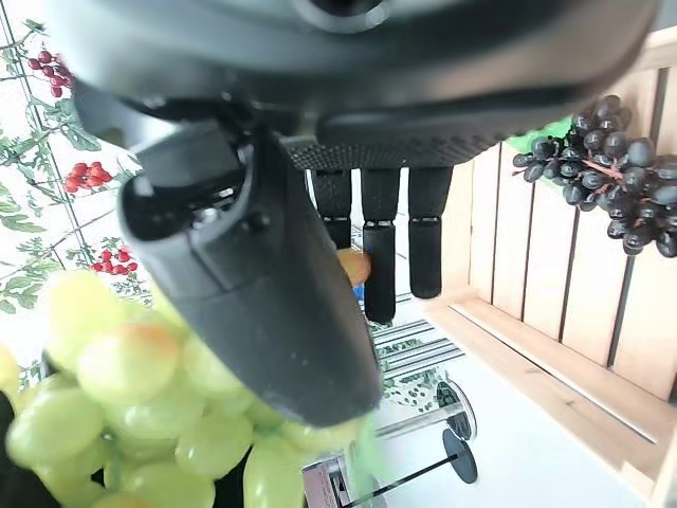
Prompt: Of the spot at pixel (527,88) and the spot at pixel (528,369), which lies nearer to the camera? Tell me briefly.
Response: The spot at pixel (527,88), it seems.

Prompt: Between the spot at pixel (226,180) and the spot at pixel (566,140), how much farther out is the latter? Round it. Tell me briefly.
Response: Close to 10 inches.

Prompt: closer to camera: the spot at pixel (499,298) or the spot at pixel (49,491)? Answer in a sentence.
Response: That would be the spot at pixel (49,491).

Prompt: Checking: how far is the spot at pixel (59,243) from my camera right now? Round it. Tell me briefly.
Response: 32 inches or so.

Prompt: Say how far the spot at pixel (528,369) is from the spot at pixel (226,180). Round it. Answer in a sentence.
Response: I get 17 inches.

